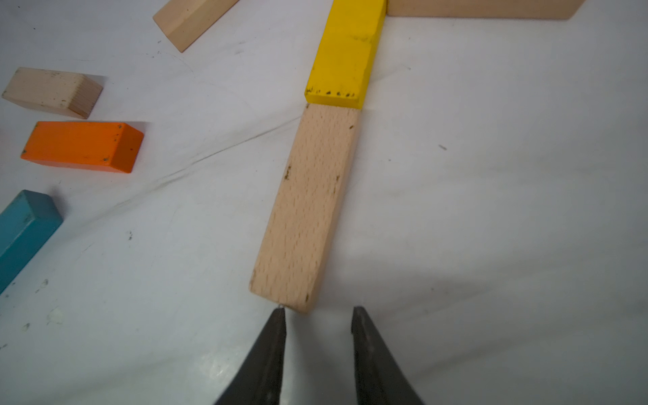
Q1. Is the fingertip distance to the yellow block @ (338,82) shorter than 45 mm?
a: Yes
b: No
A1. b

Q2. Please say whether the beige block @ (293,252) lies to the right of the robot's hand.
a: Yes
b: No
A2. b

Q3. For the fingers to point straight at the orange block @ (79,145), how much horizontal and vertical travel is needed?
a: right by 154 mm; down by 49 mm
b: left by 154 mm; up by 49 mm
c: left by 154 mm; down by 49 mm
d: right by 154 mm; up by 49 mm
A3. b

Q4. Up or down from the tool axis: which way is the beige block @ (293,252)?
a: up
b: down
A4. a

